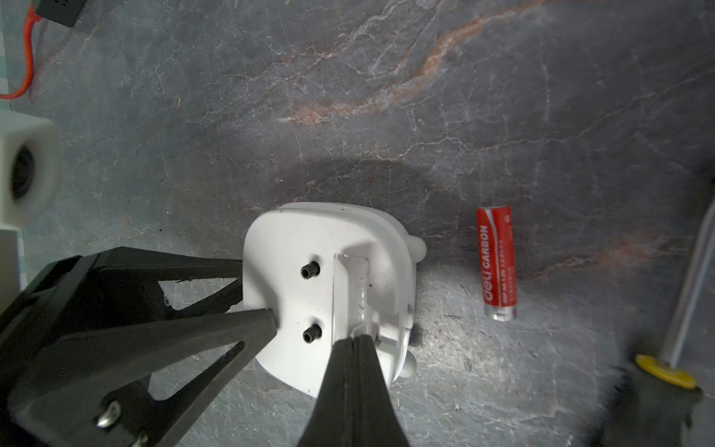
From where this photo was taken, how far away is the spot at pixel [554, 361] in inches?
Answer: 4.5 in.
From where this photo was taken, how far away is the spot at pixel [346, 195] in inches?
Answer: 5.9 in.
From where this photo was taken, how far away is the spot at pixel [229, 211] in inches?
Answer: 7.6 in.
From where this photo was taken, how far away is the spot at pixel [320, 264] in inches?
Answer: 4.7 in.
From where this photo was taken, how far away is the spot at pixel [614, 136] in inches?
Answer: 3.9 in.
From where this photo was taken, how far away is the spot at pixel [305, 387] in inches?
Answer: 5.2 in.
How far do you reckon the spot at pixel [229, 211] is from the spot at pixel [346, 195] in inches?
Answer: 4.0 in.
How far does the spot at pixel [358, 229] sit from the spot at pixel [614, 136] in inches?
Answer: 4.2 in.
